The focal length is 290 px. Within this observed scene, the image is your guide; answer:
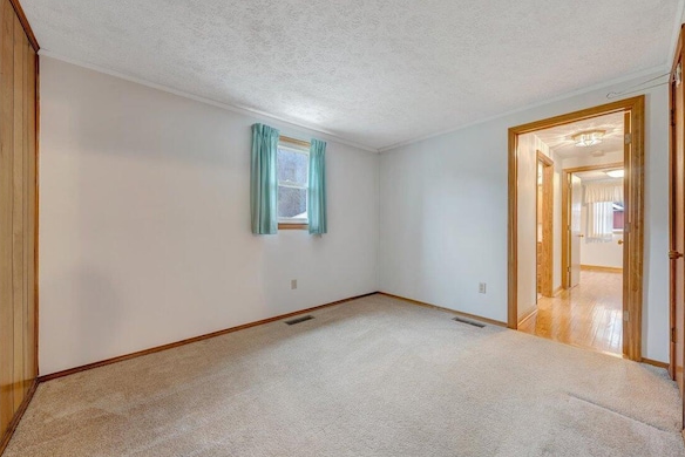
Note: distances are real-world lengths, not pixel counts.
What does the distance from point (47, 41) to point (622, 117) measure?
5.06 meters

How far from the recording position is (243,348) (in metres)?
2.56

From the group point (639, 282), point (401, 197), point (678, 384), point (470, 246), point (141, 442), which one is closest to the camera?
point (141, 442)

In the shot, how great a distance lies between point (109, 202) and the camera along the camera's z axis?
7.61 feet

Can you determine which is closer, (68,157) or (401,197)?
(68,157)

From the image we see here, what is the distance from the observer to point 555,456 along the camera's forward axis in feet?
4.20

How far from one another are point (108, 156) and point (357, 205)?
9.31 feet

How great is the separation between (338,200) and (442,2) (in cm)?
268

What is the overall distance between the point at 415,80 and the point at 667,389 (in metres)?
2.81

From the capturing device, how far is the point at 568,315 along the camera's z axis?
10.9 ft

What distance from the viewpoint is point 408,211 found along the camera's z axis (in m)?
4.08

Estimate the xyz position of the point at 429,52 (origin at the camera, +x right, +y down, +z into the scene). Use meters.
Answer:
(0.62, -1.24, 1.99)

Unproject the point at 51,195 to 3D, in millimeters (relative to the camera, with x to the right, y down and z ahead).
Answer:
(-2048, -234, 2105)

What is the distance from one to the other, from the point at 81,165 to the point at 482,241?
3754 millimetres

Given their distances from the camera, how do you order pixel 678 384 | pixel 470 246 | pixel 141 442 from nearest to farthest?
pixel 141 442 → pixel 678 384 → pixel 470 246

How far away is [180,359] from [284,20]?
258cm

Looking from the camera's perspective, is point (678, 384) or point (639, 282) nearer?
point (678, 384)

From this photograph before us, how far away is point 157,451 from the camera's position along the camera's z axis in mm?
1393

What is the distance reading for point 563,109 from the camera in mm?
2614

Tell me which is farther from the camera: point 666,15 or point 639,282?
point 639,282

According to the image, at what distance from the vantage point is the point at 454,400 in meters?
1.73

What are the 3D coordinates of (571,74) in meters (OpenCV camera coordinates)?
(1.85, -1.24, 2.23)

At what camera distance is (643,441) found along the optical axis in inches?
53.1
